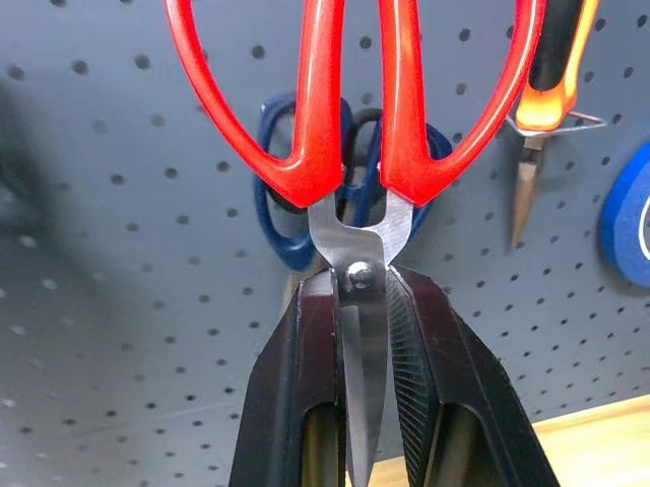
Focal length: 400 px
Estimate depth: the spot at (x=317, y=239). Give it in millimetres. Return JSON.
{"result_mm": 98}
Tell me how far into the scene the spot at (x=636, y=37) sits, measured from the camera. Give it in millimetres. Return JSON.
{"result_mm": 210}
the spot at (x=175, y=310) or the spot at (x=152, y=98) nearer to camera
Return JSON.
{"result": "spot at (x=152, y=98)"}
Quick one: depth of the spot at (x=312, y=222), in millimetres? Return JSON.
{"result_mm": 97}
